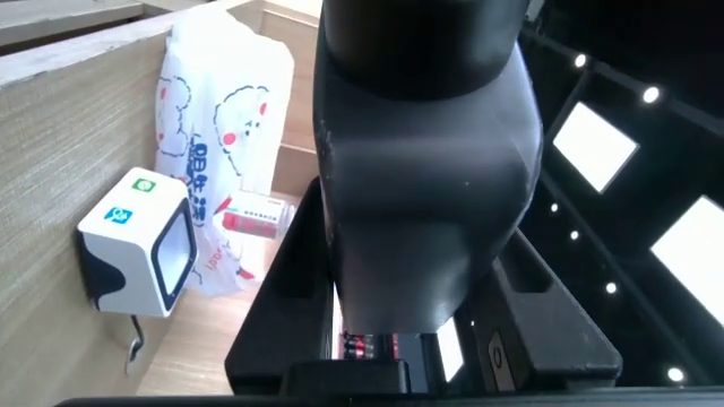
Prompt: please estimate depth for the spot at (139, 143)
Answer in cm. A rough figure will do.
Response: Approximately 37cm.

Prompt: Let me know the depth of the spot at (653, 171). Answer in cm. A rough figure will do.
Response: The depth is 290cm.

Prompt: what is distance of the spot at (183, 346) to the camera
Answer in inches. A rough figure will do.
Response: Its depth is about 24in.

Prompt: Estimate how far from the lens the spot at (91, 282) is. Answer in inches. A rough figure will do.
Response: The depth is 13in.

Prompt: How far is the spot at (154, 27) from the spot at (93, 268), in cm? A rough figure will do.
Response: The distance is about 23cm.

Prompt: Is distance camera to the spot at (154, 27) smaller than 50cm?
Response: Yep

